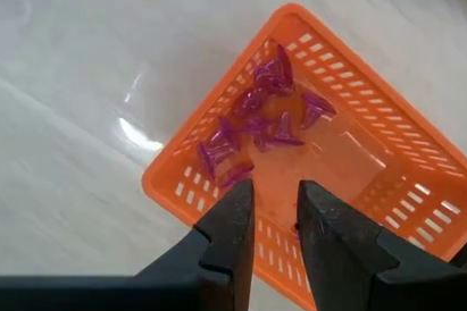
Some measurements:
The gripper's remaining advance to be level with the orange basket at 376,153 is 5 in.
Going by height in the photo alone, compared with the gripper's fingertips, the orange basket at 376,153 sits higher.
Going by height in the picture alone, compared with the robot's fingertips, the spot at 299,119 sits higher.
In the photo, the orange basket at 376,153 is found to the right of the gripper.
